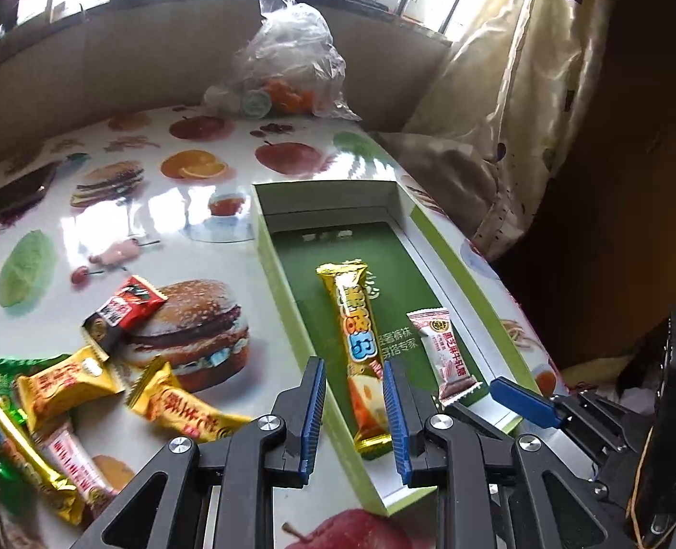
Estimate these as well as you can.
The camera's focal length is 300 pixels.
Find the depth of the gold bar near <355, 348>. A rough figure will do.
0.18 meters.

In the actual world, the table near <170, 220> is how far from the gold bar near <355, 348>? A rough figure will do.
0.20 meters.

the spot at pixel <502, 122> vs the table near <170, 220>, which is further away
The spot at pixel <502, 122>.

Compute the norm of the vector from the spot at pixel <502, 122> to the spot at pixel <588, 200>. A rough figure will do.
0.33 meters.

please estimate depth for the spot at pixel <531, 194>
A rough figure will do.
0.54 meters.

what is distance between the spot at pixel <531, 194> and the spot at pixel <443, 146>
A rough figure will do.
0.23 meters.

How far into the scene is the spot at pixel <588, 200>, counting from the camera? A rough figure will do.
0.53 meters.

